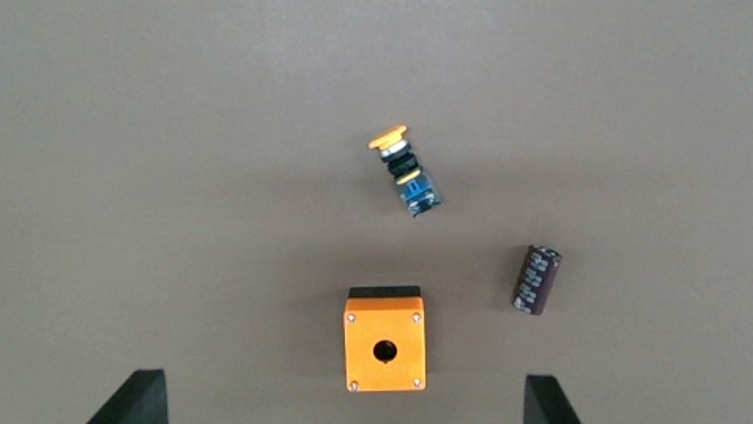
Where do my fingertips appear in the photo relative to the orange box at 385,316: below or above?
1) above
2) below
2
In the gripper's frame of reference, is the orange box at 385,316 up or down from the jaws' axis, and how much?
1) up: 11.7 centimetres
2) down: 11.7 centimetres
2
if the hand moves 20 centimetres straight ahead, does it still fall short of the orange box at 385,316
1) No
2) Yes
2
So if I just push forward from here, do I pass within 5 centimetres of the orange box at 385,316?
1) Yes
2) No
2
